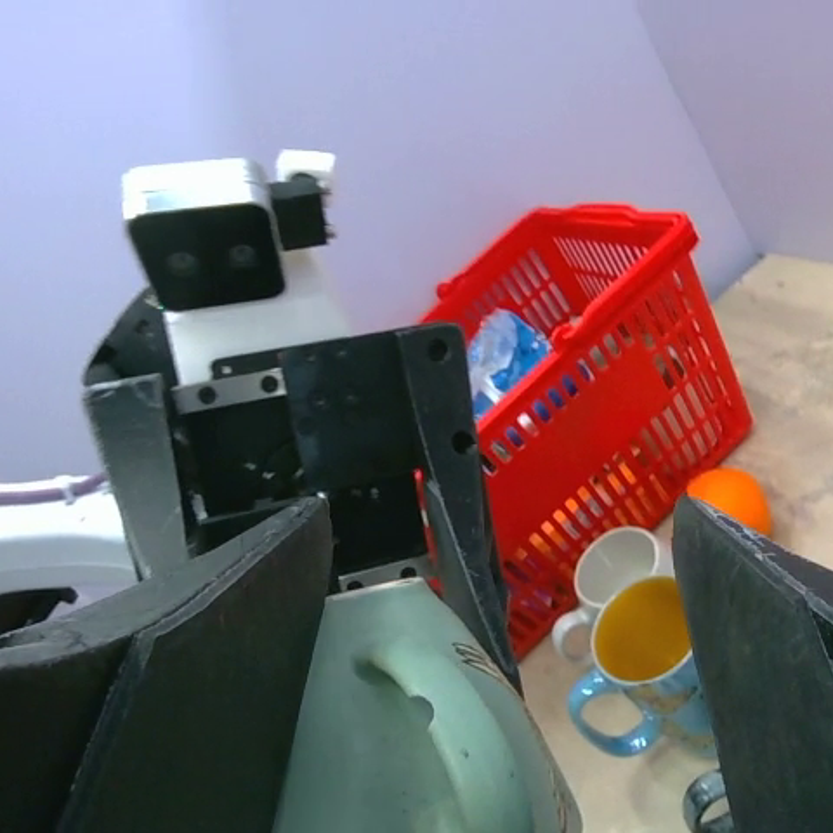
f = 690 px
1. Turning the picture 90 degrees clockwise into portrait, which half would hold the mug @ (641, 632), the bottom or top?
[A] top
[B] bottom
B
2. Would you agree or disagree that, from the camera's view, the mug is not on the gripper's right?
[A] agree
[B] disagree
B
